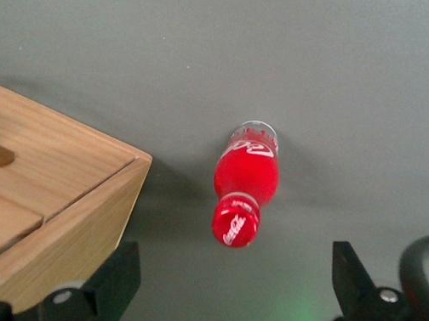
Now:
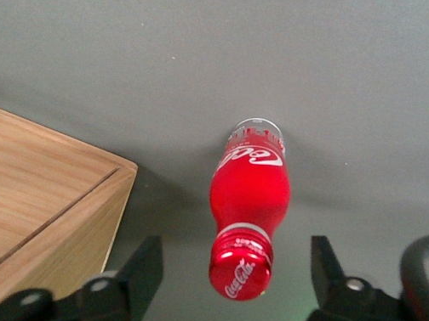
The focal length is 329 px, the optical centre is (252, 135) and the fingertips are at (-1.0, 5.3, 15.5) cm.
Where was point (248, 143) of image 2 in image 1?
[246, 138]
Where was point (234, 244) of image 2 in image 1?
[231, 204]
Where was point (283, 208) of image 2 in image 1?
[272, 189]
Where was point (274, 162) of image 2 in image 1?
[266, 153]
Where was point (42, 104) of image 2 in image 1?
[74, 101]
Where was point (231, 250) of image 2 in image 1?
[228, 208]
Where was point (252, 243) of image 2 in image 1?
[244, 204]
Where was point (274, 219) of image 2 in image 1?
[264, 195]
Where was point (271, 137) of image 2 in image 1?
[267, 136]
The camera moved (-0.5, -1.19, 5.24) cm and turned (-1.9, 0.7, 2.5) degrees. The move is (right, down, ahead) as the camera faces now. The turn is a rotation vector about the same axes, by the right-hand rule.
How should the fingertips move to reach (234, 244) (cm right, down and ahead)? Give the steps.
Match in image 1: (231, 204)
Lens distortion: small
Without the rotation = (231, 204) rotated by (1.9, -0.7, -2.5) degrees = (230, 194)
Disparity in y = 194 - 244 = -50 px
Pixels from centre = 194 - 135 = 59 px
Depth = (focal length * move down - pixels from centre * move ahead) / disparity = (329 * (-1.19) - 59 * 5.24) / (-50) = (-391.51 - 309.16) / (-50) = -700.67 / (-50) = 14.0 cm
Right of the camera = (x - centre x) * depth / focal length = (234 - 252) * 14.0 / 329 = -0.8 cm
Down from the camera = (y - centre y) * depth / focal length = (244 - 135) * 14.0 / 329 = 4.6 cm
From the fingertips = (right, down, depth) - fingertips = (-0.8, 4.6, 14.0) - (-1.0, 5.3, 15.5) = (0.2, -0.7, -1.5) cm
Is that point where the fingertips would close? yes
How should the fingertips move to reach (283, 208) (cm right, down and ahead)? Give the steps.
Match in image 1: (272, 189)
Lens distortion: small
Without the rotation = (272, 189) rotated by (1.9, -0.7, -2.5) degrees = (270, 177)
Disparity in y = 177 - 208 = -31 px
Pixels from centre = 177 - 135 = 42 px
Depth = (focal length * move down - pixels from centre * move ahead) / disparity = (329 * (-1.19) - 42 * 5.24) / (-31) = (-391.51 - 220.08) / (-31) = -611.59 / (-31) = 19.7 cm
Right of the camera = (x - centre x) * depth / focal length = (283 - 252) * 19.7 / 329 = 1.9 cm
Down from the camera = (y - centre y) * depth / focal length = (208 - 135) * 19.7 / 329 = 4.4 cm
From the fingertips = (right, down, depth) - fingertips = (1.9, 4.4, 19.7) - (-1.0, 5.3, 15.5) = (2.9, -0.9, 4.2) cm
Is that point where the fingertips would close? no
